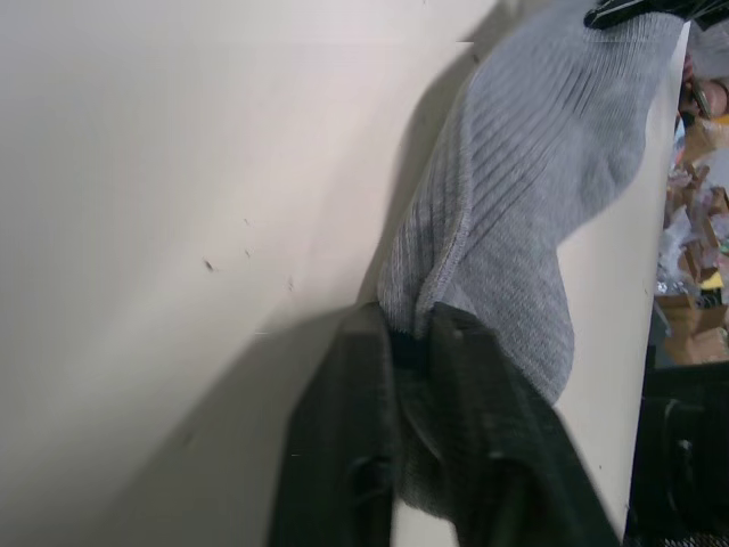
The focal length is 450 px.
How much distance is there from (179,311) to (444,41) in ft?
0.37

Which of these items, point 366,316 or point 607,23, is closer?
point 366,316

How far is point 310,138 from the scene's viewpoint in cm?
10.3

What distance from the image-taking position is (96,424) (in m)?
0.07

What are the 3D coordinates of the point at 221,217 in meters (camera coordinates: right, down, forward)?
(-0.028, -0.011, 0.089)

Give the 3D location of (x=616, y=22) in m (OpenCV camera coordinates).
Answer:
(0.092, -0.091, 0.162)

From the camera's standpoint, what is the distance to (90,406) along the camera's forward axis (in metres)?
0.07

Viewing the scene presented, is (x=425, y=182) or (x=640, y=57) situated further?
(x=640, y=57)

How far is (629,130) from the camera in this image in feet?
0.55

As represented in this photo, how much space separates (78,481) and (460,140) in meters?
0.10

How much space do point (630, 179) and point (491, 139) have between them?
3.65 inches

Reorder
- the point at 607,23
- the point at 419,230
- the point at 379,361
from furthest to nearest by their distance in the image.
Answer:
1. the point at 607,23
2. the point at 419,230
3. the point at 379,361

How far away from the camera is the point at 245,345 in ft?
0.29

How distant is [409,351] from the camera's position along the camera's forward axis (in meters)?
0.09

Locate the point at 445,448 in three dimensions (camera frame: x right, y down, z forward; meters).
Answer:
(0.013, 0.028, 0.071)

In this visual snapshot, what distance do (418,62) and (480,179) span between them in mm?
43

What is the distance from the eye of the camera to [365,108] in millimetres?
113

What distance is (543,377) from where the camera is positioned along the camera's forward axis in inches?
4.20

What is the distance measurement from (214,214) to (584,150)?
12.8 cm

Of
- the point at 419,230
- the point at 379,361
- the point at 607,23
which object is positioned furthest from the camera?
the point at 607,23

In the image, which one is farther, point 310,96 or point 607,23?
point 607,23

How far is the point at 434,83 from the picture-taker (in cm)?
13.0

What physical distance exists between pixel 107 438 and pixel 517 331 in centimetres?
8.5
